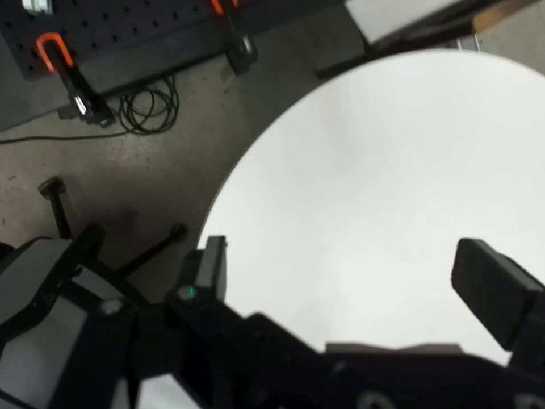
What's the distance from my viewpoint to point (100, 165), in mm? The camera is 1360 millimetres from point (100, 165).
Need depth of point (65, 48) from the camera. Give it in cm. It's 47.1 centimetres away.
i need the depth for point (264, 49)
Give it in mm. Looks like 1392 millimetres.
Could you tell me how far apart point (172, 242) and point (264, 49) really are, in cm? I get 72.5 centimetres.
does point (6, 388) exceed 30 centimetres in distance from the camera Yes.
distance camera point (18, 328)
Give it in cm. 59.8 centimetres, roughly.
